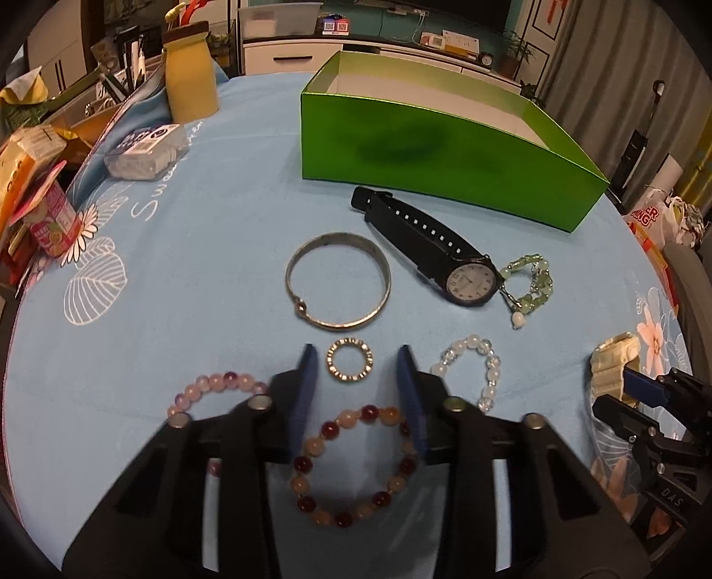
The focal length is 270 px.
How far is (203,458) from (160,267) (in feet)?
0.43

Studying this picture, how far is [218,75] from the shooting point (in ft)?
1.02

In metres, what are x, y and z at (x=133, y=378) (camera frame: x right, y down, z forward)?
(-0.121, 0.052, 0.105)

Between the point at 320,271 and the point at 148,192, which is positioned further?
the point at 148,192

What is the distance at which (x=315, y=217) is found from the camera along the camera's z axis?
0.592 feet

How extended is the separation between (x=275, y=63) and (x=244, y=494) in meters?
1.85

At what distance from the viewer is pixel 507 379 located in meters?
0.13

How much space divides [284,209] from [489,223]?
160 mm

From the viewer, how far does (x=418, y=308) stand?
0.15 metres

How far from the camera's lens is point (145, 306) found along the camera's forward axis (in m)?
0.13

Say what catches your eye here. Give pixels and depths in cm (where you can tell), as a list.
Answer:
- red-and-cream bead bracelet (357, 462)
- shopping bag (653, 223)
- clear bead bracelet (471, 370)
- green bead bracelet (529, 281)
- white packet (147, 151): 16.9 cm
- silver bangle (338, 281)

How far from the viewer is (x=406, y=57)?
1299 millimetres

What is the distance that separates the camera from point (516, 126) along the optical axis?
1.004 feet

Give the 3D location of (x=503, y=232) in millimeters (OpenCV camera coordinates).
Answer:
(121, -41, 199)

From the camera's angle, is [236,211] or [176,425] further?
[236,211]

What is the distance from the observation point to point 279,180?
19.9cm

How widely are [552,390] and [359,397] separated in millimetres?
122

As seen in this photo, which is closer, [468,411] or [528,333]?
[468,411]
